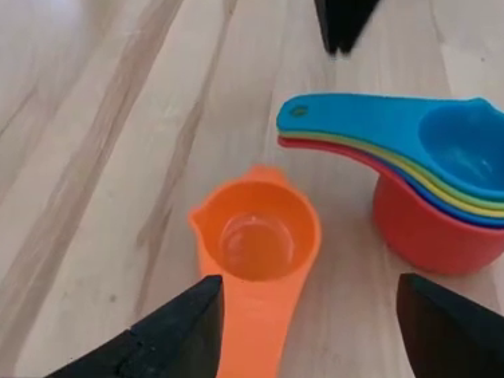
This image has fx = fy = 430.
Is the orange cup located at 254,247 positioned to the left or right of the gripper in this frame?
left
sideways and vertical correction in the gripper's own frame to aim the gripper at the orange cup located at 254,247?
left by 18 millimeters and down by 41 millimeters
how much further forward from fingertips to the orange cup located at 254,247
roughly 116 millimeters
